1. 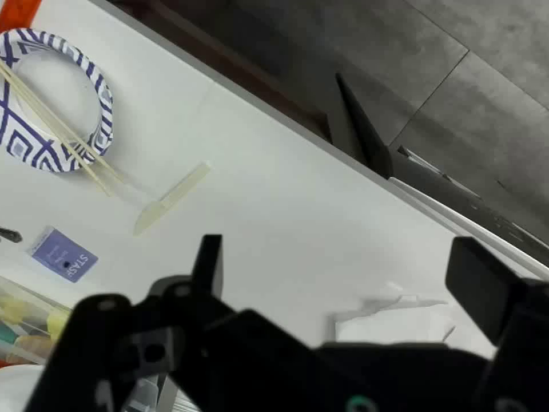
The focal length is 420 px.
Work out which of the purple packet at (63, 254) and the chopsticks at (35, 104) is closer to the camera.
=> The chopsticks
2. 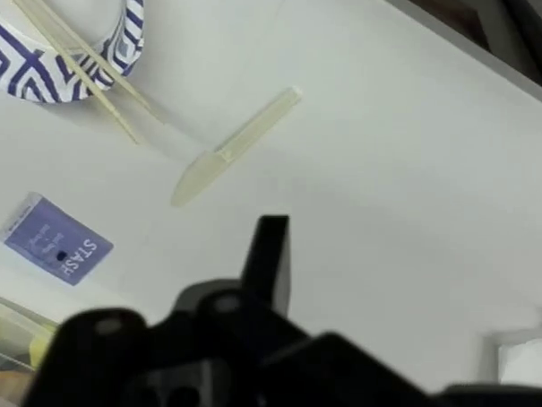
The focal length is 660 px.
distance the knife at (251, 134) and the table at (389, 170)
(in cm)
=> 10.9 cm
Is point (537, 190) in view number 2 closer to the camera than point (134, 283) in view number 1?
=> Yes
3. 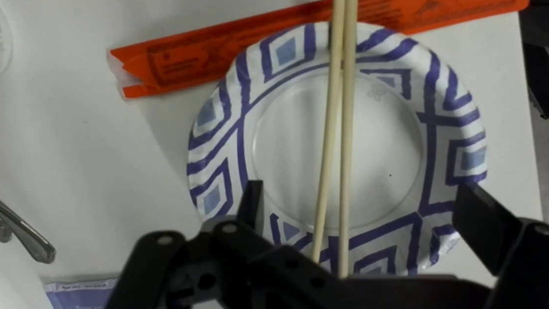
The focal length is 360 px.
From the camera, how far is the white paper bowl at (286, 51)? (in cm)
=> 16.1 cm
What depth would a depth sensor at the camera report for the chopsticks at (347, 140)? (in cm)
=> 16.5 cm
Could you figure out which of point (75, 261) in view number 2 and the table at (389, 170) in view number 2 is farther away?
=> Point (75, 261) in view number 2
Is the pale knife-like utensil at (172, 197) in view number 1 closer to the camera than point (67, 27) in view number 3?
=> No
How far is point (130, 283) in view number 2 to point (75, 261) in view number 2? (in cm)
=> 5.0 cm
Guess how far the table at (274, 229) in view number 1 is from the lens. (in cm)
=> 53.9 cm
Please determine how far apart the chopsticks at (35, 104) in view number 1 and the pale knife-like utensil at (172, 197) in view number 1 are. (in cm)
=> 18.5 cm
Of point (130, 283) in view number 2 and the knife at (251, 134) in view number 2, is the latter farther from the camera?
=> No
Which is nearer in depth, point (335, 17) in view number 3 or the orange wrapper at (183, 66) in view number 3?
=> Point (335, 17) in view number 3
